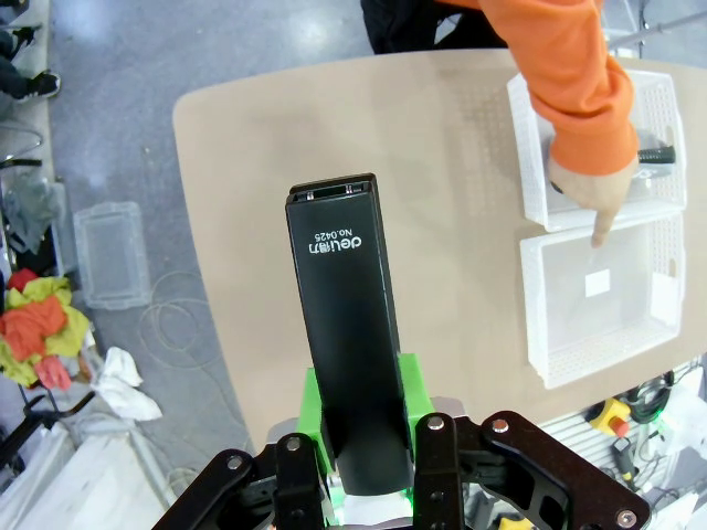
In this image, the depth of the point at [430, 352] is roughly 55.7 cm.
Between the point at [144, 210] and the point at [306, 88], the one more in the foreground is the point at [306, 88].
The direct distance between the point at [372, 258] and the point at [10, 328] works out to 165.1 cm.
Seen from the camera, the point at [506, 156] lies at a depth of 50.6 cm.
The point at [43, 133] is at a depth of 120.5 cm.
Compared with the point at [372, 258], the point at [10, 328] is farther from the lens by 98.6 cm.
The vector from the point at [144, 210] to the point at [43, 133] has a length of 60.7 cm.
